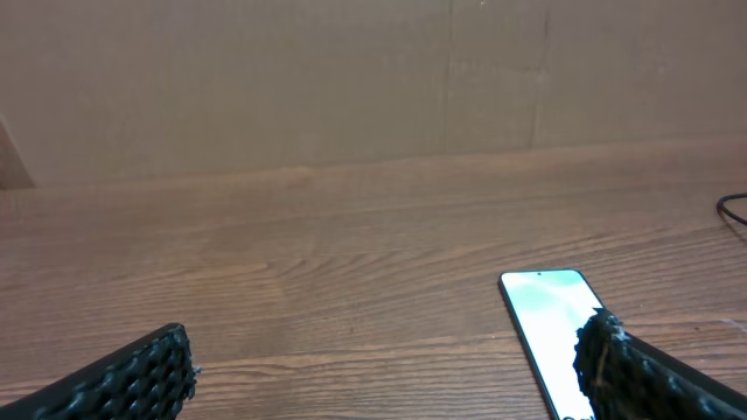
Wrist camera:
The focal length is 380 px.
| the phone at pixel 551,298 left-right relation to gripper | right |
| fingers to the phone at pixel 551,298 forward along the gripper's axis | 7.3 in |
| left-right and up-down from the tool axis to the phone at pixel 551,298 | 6.0 in right; 5.4 in down |
